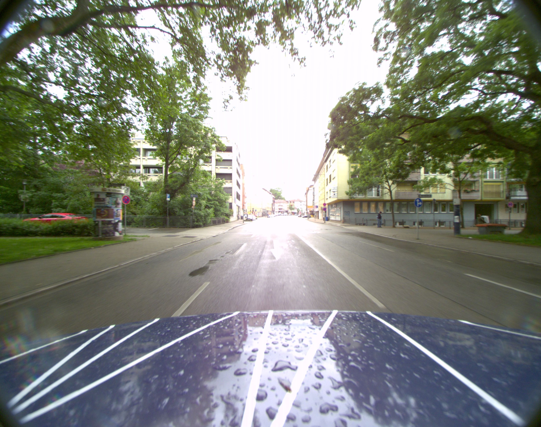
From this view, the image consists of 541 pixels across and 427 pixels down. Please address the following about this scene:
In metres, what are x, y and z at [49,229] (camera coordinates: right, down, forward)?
(-14.71, 0.89, 12.58)

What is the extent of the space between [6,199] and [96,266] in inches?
1085

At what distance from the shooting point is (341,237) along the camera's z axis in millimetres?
13739

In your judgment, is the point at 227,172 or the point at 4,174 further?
the point at 227,172

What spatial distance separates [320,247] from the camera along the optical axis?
9.45 m

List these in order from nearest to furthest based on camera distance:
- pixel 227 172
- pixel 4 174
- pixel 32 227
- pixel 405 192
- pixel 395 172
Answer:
pixel 32 227, pixel 395 172, pixel 4 174, pixel 405 192, pixel 227 172

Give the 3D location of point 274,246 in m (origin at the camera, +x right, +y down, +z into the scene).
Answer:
(0.14, 1.59, 9.82)

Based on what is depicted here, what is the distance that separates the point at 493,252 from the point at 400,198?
23.4m

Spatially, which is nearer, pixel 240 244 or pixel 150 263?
pixel 150 263

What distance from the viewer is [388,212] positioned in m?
30.7

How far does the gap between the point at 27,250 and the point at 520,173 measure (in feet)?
82.1

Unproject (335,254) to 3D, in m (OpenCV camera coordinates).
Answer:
(2.56, 1.57, 7.66)

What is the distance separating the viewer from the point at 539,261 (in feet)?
21.7

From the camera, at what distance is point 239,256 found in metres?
7.69

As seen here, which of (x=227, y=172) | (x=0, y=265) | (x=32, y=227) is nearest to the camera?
(x=0, y=265)

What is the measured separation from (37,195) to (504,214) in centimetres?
6525

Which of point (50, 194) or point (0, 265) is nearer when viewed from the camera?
point (0, 265)

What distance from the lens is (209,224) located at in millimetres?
22817

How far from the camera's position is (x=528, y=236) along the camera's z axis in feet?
32.1

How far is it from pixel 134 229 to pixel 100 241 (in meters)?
9.52

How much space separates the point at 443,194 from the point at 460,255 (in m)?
29.2

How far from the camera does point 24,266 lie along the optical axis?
590 cm

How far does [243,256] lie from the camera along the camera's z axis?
7.72 meters
